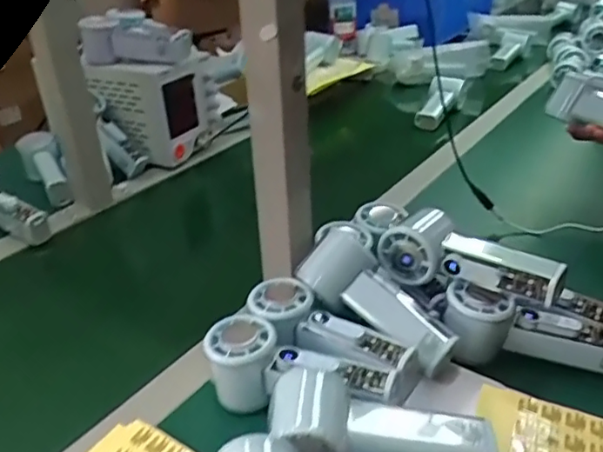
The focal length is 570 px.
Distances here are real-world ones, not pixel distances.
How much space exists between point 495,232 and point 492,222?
0.02 meters

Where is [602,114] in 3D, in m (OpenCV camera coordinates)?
(0.356, -0.132, 0.676)

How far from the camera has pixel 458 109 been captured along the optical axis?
1.05 metres

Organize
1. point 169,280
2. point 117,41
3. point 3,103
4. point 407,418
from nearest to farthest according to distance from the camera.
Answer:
1. point 407,418
2. point 117,41
3. point 169,280
4. point 3,103

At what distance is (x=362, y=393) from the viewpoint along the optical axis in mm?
415

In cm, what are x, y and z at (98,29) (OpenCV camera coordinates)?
(-28.8, -27.8, 81.1)

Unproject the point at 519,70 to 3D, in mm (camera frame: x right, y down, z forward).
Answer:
(508, -363, 1335)

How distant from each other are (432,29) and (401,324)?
1.18 metres

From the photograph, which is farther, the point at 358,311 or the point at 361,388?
the point at 358,311

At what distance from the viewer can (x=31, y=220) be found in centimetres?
67.8

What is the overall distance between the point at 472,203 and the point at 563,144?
0.17 meters

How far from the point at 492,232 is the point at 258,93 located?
0.37m

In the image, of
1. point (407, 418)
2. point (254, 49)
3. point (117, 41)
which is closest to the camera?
point (407, 418)

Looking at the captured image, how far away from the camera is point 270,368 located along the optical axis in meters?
0.45

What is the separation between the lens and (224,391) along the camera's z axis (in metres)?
0.46

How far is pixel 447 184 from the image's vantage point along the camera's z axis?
719 millimetres

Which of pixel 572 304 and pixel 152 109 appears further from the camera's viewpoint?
pixel 152 109

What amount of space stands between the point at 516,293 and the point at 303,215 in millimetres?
206

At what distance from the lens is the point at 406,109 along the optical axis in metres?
1.17

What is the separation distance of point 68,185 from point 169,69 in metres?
0.21

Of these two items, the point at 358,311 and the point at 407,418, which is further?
the point at 358,311

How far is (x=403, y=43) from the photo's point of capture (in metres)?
1.28

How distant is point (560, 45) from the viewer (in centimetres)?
133.2
